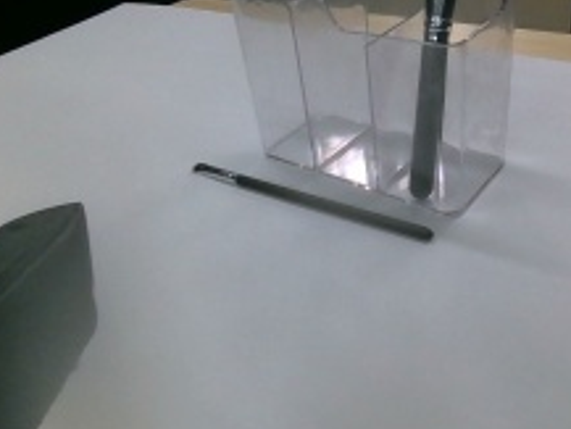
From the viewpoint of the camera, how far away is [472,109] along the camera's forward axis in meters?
0.239

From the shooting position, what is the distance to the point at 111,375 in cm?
22.6

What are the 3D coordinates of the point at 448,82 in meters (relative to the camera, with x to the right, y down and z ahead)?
(0.066, -0.053, 0.226)

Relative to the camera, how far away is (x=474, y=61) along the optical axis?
0.227 m

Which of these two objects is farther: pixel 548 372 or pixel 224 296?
pixel 224 296

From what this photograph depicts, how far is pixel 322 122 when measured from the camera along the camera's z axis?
0.941 feet

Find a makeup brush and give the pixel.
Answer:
(438, 43)

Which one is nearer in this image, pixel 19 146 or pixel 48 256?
pixel 48 256

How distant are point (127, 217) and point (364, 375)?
0.537 feet

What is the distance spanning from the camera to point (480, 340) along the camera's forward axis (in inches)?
8.23

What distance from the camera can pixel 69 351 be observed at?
7.8cm

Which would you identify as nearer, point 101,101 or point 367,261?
point 367,261

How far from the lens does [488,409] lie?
0.614 ft

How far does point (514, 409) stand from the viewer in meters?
0.185

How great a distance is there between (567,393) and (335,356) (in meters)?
0.079

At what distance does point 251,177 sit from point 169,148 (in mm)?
78

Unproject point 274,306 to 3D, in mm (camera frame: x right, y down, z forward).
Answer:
(-4, 38, 240)

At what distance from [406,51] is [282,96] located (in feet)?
0.280
